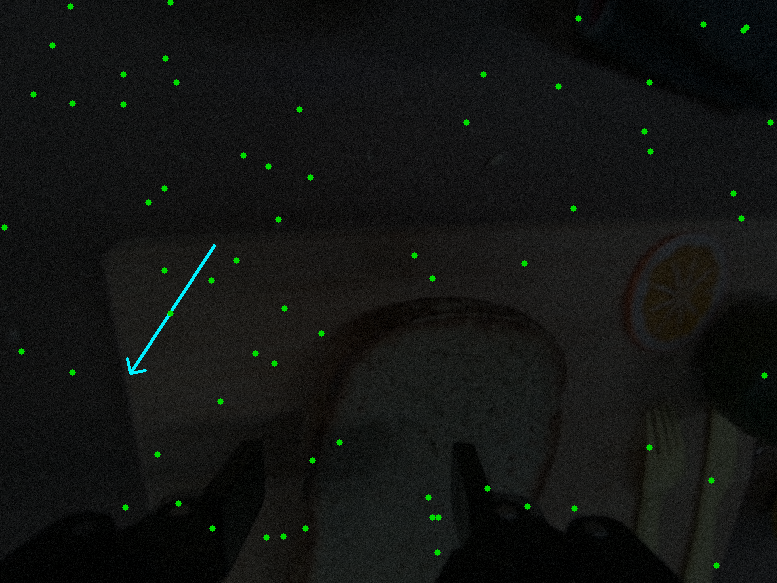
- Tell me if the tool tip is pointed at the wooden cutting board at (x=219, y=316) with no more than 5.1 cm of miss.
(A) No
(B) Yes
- A
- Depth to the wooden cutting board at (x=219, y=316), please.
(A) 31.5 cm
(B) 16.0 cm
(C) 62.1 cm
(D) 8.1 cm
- B
